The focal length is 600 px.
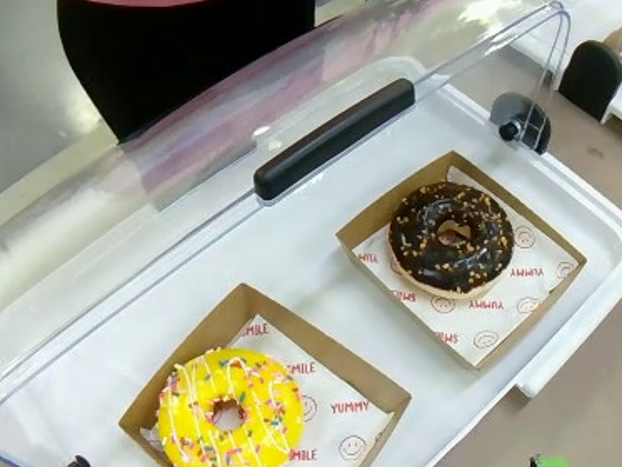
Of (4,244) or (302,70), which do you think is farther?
(302,70)

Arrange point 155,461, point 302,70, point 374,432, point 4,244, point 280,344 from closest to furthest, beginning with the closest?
point 4,244 < point 302,70 < point 155,461 < point 374,432 < point 280,344

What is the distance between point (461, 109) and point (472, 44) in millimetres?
199

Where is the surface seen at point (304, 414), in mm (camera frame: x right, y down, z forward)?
(-5, 120, 388)

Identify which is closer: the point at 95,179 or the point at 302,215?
the point at 95,179

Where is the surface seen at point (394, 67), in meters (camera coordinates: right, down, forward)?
(0.043, -0.089, 0.310)

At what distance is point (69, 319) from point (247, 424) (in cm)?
14.9

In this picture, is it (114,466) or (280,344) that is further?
(280,344)

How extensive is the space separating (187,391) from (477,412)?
0.19 m

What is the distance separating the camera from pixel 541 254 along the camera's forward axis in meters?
0.45

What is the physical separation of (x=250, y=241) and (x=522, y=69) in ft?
0.81

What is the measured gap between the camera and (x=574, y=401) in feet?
1.28

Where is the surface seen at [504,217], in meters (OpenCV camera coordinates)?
(0.145, -0.014, 0.438)

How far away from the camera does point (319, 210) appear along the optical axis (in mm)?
481

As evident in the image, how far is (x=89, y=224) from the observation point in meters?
0.28

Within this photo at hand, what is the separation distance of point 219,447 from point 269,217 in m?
0.20

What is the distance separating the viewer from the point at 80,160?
174.1 centimetres

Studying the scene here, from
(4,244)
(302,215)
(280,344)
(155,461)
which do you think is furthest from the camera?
(302,215)

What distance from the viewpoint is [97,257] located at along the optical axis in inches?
10.49

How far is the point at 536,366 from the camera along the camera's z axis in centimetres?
37.9

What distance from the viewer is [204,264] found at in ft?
1.50

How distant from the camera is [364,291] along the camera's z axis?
441 mm

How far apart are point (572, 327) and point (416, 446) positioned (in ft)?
0.46
